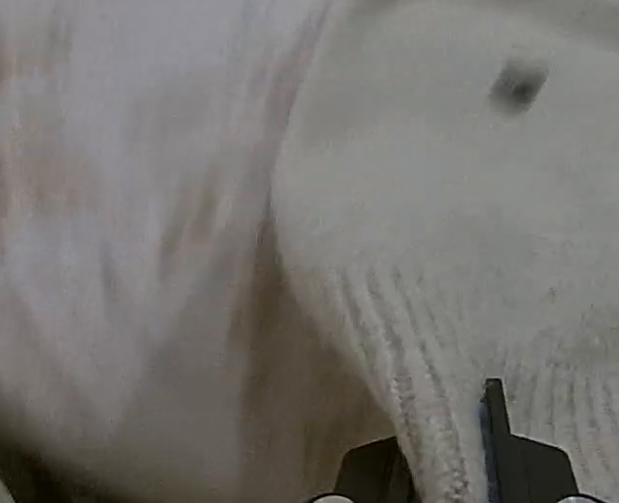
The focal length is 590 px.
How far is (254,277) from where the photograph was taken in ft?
0.70

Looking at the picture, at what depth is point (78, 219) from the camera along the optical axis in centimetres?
20.6

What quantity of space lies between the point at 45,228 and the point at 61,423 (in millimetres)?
68

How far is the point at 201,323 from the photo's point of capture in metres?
0.20

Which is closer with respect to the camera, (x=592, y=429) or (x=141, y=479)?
(x=592, y=429)

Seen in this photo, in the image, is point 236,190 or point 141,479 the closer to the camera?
point 141,479

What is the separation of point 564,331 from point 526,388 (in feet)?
0.08

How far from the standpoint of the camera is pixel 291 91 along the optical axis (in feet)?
0.80

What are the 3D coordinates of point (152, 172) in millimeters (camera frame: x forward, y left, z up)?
(218, 60, 29)

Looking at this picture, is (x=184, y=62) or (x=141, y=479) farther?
(x=184, y=62)

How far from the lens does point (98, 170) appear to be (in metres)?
0.21

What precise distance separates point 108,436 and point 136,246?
0.07 metres

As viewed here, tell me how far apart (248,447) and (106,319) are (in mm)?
65

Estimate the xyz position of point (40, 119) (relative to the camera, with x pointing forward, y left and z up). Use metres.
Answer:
(0.215, 0.109, 0.050)

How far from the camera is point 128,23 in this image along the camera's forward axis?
240 millimetres

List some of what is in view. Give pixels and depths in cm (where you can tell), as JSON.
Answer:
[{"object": "cream knit sweater", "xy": [602, 194]}, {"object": "pale pink floral bedspread", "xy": [23, 50], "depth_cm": 22.3}]

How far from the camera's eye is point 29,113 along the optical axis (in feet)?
0.70

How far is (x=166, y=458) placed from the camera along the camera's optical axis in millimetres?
186
